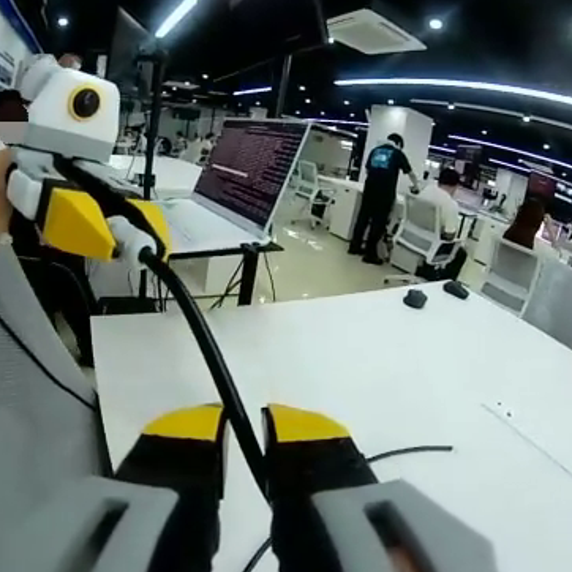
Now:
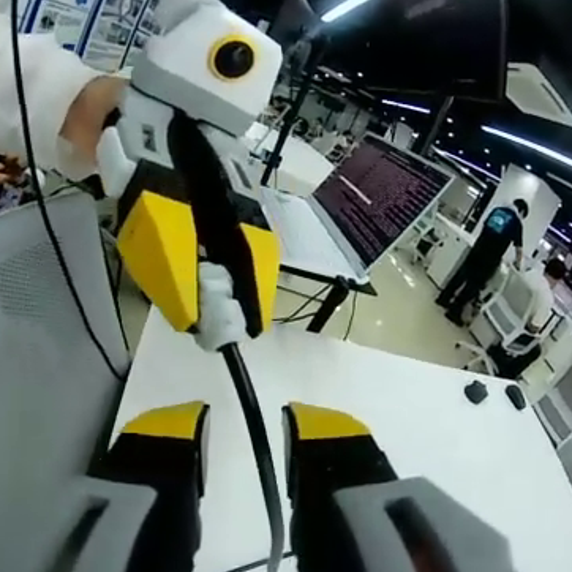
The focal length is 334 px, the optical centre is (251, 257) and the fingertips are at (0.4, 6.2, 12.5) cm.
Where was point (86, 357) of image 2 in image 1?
[54, 400]
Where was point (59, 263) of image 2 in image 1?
out of view
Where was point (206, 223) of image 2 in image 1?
[102, 200]
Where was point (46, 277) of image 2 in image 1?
out of view
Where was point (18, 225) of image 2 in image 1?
out of view
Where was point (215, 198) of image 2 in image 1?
[103, 190]
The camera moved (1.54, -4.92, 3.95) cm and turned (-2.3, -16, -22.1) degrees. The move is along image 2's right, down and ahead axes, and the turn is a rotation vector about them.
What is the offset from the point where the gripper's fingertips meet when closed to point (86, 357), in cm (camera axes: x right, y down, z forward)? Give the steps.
Match in image 1: (54, 400)
Lens distortion: too large to triangulate
Depth ≈ 31.3 cm
Right of the camera ≈ -17.6 cm
Down from the camera ≈ 10.7 cm
From the fingertips = (right, down, depth) − fingertips = (-17.6, 10.7, 31.3) − (0.4, 6.2, 12.5) = (-18.0, 4.5, 18.8) cm
Between the fingers? no
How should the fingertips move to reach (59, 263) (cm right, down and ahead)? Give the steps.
Match in image 1: out of view, so can't triangulate
Depth ≈ 26.7 cm
Right of the camera ≈ -17.4 cm
Down from the camera ≈ 0.5 cm
From the fingertips = (right, down, depth) − fingertips = (-17.4, 0.5, 26.7) − (0.4, 6.2, 12.5) = (-17.8, -5.7, 14.2) cm
Between the fingers? no
